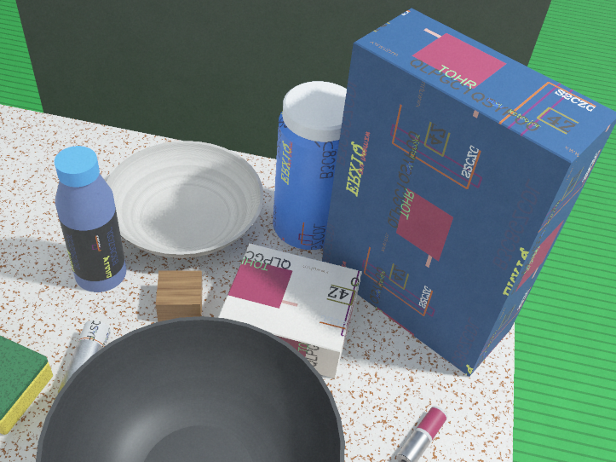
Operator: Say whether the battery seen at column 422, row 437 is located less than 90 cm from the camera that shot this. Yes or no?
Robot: yes
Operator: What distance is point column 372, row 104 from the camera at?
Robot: Estimated at 48.0 cm.
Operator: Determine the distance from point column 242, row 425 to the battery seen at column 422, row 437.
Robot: About 13.1 cm, straight-line.
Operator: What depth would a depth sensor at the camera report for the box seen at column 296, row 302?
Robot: Depth: 55.7 cm.
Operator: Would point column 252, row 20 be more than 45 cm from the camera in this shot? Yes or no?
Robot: yes
